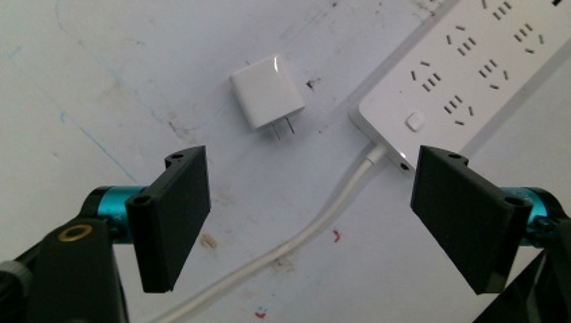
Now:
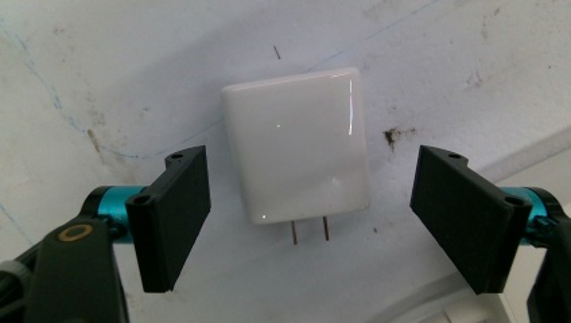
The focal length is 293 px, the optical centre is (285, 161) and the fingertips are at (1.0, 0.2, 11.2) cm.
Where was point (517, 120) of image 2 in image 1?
[363, 61]
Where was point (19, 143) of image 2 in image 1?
[136, 138]
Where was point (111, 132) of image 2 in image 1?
[180, 120]
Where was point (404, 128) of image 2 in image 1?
[314, 79]
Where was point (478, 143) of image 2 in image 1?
[350, 76]
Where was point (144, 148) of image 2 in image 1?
[197, 123]
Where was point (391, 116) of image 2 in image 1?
[306, 75]
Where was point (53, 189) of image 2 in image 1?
[155, 158]
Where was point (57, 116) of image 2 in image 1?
[153, 120]
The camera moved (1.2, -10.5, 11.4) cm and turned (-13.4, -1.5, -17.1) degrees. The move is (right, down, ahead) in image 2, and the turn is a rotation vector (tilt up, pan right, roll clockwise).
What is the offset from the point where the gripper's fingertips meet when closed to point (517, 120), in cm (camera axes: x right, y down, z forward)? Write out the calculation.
Same point in image 1: (363, 61)
Lens distortion: small
Without the rotation = (363, 61) rotated by (13.4, 1.5, 17.1) degrees = (420, 10)
Disparity in y = 10 - 120 = -110 px
Pixels from centre = 10 - 161 = -151 px
Depth = (focal length · move down - pixels from centre · move ahead) / disparity = (293 · (-10.5) - (-151) · 11.4) / (-110) = (-3076.5 - (-1721.4)) / (-110) = -1355.1 / (-110) = 12.3 cm
Right of the camera = (x - centre x) · depth / focal length = (517 - 285) · 12.3 / 293 = 9.7 cm
Down from the camera = (y - centre y) · depth / focal length = (120 - 161) · 12.3 / 293 = -1.7 cm
From the fingertips = (right, down, depth) - fingertips = (9.7, -1.7, 12.3) - (1.0, 0.2, 11.2) = (8.7, -1.9, 1.1) cm
Would closing now pinch that exact spot? no
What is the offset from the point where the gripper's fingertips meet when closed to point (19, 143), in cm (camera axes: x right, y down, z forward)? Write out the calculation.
Same point in image 1: (136, 138)
Lens distortion: small
Without the rotation = (136, 138) rotated by (13.4, 1.5, 17.1) degrees = (161, 23)
Disparity in x = 161 - 19 = 142 px
Pixels from centre = 161 - 285 = -124 px
Depth = (focal length · move right - pixels from centre · move ahead) / disparity = (293 · 1.2 - (-124) · 11.4) / 142 = (351.6 - (-1413.6)) / 142 = 1765.2 / 142 = 12.4 cm
Right of the camera = (x - centre x) · depth / focal length = (19 - 285) · 12.4 / 293 = -11.3 cm
Down from the camera = (y - centre y) · depth / focal length = (143 - 161) · 12.4 / 293 = -0.8 cm
From the fingertips = (right, down, depth) - fingertips = (-11.3, -0.8, 12.4) - (1.0, 0.2, 11.2) = (-12.3, -1.0, 1.2) cm
Would closing now pinch that exact spot? no
